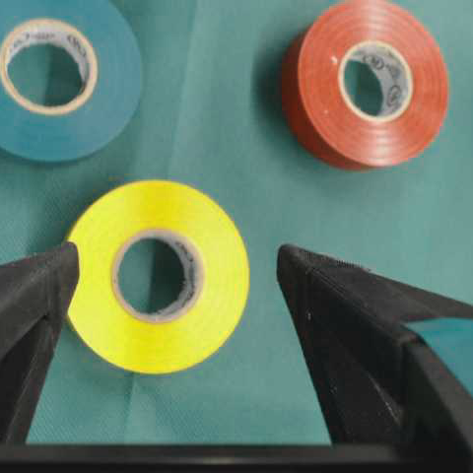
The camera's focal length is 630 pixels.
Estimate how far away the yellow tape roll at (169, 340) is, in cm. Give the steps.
Physical size: about 7.2 cm
Edge pixels: (158, 181), (158, 372)
Size in the image = 372 - 181 = 191 px
Distance from the camera = focal length * physical size / size in the image = 630 * 7.2 / 191 = 23.7 cm
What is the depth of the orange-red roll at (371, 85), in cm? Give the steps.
Physical size: about 7.6 cm
Edge pixels: (282, 85), (447, 85)
Size in the image = 447 - 282 = 165 px
Distance from the camera = focal length * physical size / size in the image = 630 * 7.6 / 165 = 29.0 cm
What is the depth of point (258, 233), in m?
0.271
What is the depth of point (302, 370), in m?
0.271
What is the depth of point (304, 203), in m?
0.278
